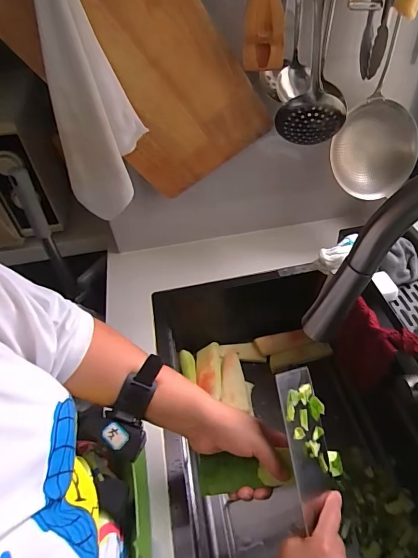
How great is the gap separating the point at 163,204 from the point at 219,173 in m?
0.152

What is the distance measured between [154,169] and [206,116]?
130 mm

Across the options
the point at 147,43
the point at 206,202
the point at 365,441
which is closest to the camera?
the point at 147,43

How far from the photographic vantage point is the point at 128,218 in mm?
853

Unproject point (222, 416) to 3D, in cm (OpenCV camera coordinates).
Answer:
(2.2, 16.1, 43.8)

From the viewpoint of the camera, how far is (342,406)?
28.00 inches

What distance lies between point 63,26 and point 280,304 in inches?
22.90

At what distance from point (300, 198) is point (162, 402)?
0.647 m

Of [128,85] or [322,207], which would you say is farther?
[322,207]

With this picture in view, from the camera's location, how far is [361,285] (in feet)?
0.969

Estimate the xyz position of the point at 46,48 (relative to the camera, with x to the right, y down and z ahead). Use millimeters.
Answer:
(-207, -307, 513)

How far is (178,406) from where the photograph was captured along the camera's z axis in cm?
43.8

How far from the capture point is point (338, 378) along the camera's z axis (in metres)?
0.728

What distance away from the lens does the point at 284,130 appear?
0.574 meters

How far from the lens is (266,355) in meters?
0.803

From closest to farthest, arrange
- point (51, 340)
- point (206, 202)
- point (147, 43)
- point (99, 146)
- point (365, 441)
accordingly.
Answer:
point (51, 340), point (147, 43), point (99, 146), point (365, 441), point (206, 202)

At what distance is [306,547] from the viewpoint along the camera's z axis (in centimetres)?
37.7

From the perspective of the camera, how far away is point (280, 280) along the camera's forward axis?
73.5 centimetres

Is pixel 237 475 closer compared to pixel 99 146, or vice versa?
pixel 237 475

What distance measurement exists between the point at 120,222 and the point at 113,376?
49.4 centimetres

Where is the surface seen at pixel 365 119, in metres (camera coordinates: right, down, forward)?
(0.294, -0.297, 0.627)

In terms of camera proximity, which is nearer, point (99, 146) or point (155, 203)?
point (99, 146)

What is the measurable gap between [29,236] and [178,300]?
36.9cm
